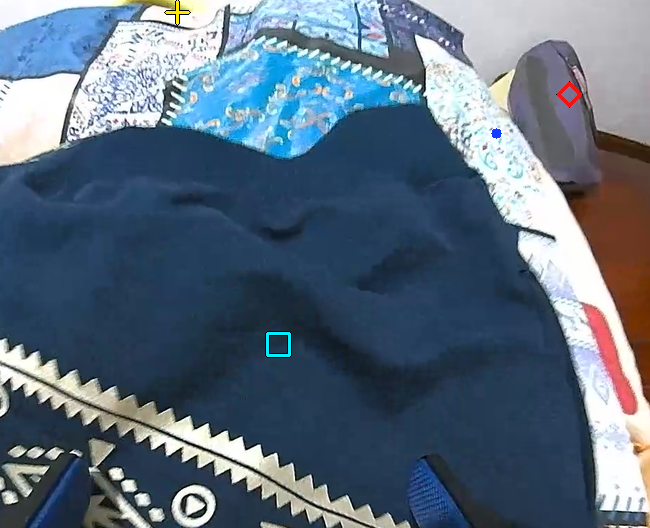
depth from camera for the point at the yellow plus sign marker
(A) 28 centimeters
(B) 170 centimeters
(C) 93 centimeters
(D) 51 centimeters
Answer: D
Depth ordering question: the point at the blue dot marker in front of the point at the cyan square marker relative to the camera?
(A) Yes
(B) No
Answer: B
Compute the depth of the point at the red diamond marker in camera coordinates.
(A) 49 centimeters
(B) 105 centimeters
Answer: B
